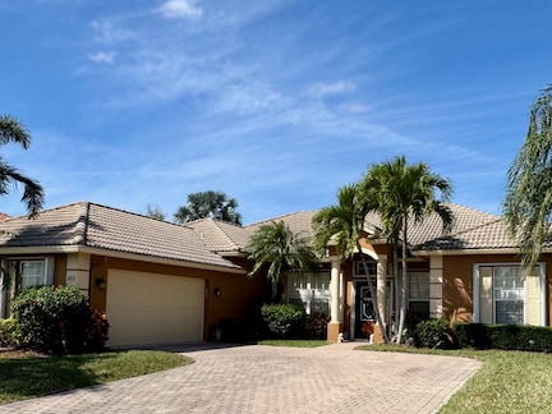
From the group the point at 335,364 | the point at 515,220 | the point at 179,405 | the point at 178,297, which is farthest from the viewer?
the point at 178,297

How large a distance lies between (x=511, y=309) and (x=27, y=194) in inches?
584

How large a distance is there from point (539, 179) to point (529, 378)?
6518mm

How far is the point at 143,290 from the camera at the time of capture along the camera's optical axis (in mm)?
19138

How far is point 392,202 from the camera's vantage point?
18078 millimetres

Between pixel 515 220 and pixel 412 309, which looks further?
pixel 412 309

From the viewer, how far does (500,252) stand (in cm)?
1865

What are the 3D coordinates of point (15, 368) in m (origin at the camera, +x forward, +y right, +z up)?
(11.93, -4.98, -3.10)

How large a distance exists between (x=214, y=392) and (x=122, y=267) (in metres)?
8.42

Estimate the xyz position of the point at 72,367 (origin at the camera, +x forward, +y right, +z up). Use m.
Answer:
(12.37, -4.04, -3.18)

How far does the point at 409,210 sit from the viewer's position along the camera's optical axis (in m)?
18.9

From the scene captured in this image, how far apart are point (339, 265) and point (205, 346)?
5.58 metres

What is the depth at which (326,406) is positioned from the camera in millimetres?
9434

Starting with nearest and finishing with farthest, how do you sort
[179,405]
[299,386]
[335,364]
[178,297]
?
[179,405] → [299,386] → [335,364] → [178,297]

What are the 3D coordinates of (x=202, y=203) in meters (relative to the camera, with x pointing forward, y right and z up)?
(44.75, -5.27, 0.23)

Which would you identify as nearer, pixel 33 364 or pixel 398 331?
pixel 33 364

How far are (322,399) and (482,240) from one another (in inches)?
434

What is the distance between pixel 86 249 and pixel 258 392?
25.3ft

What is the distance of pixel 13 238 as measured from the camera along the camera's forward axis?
18.3 metres

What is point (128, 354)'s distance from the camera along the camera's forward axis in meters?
14.5

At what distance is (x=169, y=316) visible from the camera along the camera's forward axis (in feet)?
65.9

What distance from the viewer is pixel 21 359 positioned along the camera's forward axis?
1354cm

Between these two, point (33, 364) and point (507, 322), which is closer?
point (33, 364)
